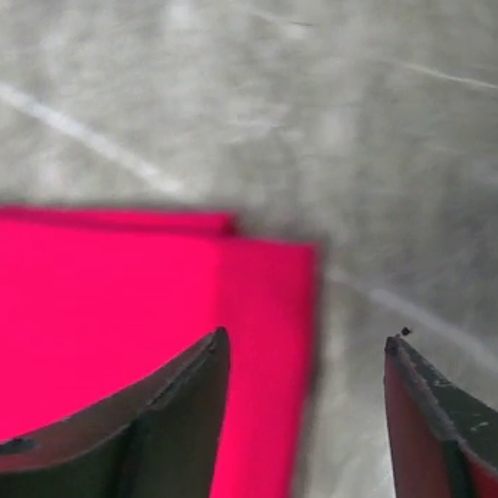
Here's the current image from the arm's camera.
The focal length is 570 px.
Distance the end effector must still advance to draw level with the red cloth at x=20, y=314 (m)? About 0.055 m.
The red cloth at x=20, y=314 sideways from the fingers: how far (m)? Left 0.123 m.
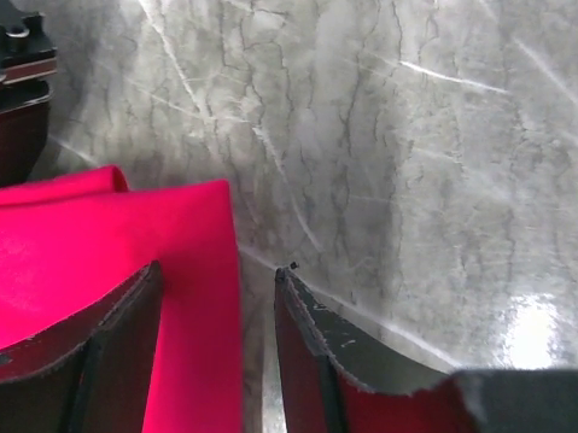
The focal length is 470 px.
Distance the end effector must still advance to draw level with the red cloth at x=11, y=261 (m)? About 0.017 m.
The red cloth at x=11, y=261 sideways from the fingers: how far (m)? Left 0.077 m.
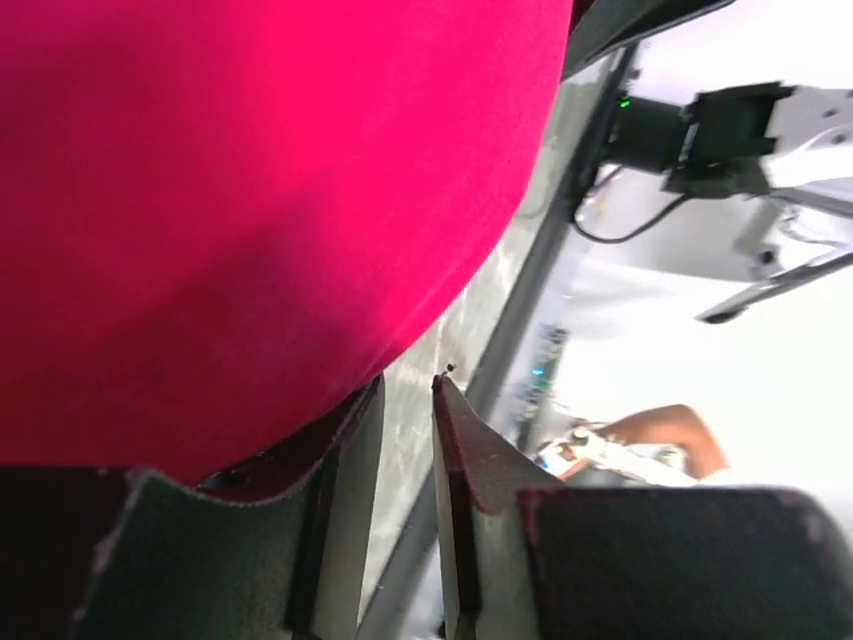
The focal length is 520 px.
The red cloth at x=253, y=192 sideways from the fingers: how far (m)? Left 0.023 m.
